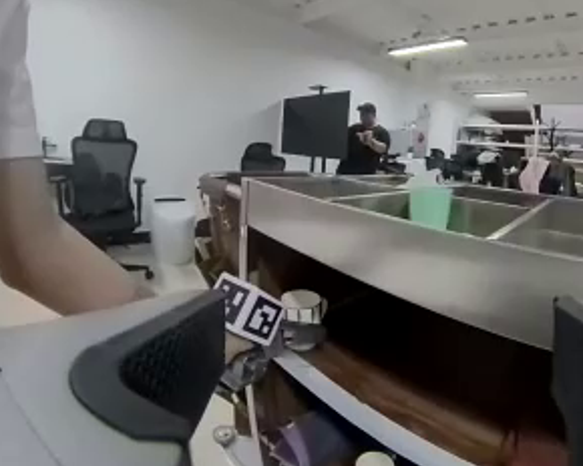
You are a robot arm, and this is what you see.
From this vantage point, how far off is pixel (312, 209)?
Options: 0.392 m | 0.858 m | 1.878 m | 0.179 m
0.392 m
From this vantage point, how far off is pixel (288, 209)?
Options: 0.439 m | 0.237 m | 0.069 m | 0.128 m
0.439 m
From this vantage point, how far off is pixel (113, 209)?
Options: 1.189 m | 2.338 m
2.338 m
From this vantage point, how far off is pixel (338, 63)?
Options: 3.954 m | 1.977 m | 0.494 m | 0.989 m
3.954 m
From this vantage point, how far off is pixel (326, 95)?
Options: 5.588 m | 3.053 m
3.053 m
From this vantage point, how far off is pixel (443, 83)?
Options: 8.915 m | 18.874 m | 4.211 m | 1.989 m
4.211 m
